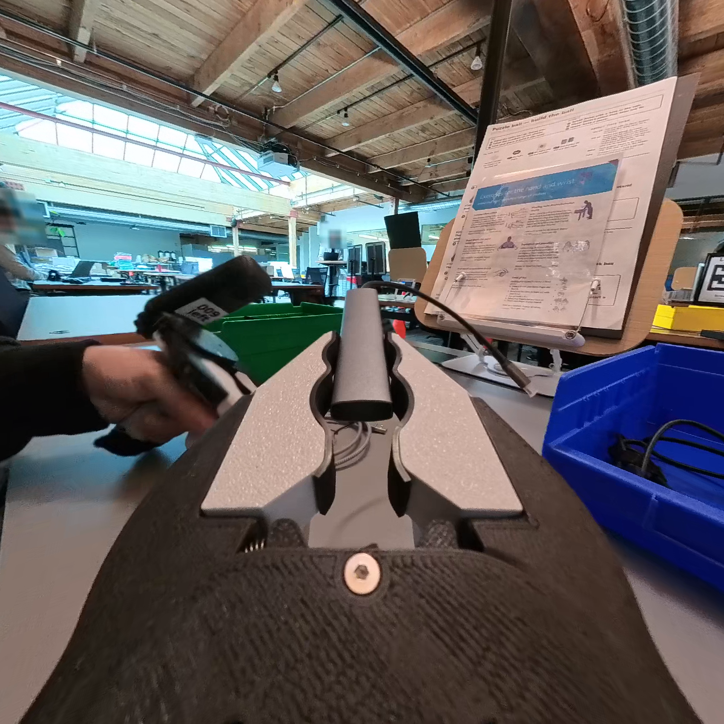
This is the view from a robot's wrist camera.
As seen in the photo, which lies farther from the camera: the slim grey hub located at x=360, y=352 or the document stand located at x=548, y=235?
Checking the slim grey hub located at x=360, y=352 against the document stand located at x=548, y=235, the farther from the camera turns out to be the document stand.
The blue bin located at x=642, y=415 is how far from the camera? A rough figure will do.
From the viewpoint of this photo, the blue bin located at x=642, y=415 is 367 mm away.
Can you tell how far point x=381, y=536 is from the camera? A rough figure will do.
In camera coordinates, point x=381, y=536 has a depth of 204 mm.
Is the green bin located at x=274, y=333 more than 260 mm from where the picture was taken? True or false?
true
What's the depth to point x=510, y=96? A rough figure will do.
Measured from the camera, point x=510, y=96 is 4320 mm away.
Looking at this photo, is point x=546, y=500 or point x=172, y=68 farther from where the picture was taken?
Of the two, point x=546, y=500 and point x=172, y=68, the farther is point x=172, y=68.
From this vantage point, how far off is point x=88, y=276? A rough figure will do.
In this image, the depth of point x=88, y=276 is roughly 3066 mm.
